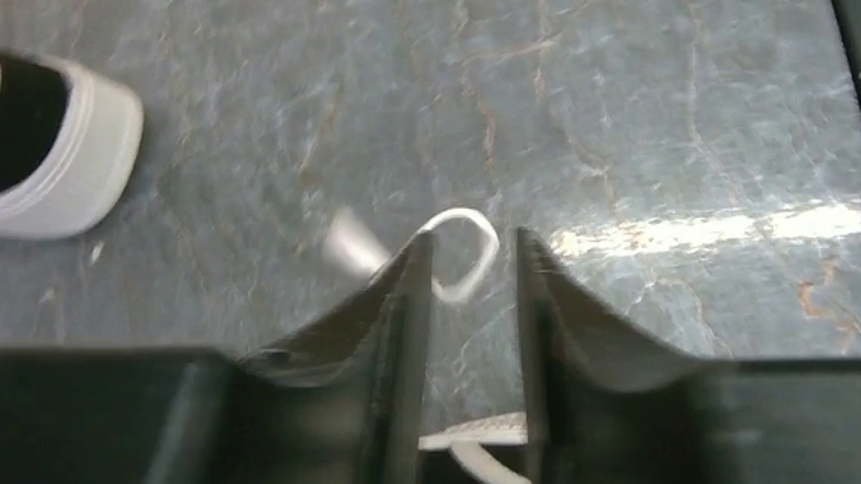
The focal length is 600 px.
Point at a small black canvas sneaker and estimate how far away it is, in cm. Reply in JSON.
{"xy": [64, 124], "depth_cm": 23.8}
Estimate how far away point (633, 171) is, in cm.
26.3
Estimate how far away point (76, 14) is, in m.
0.320
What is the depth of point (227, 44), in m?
0.304
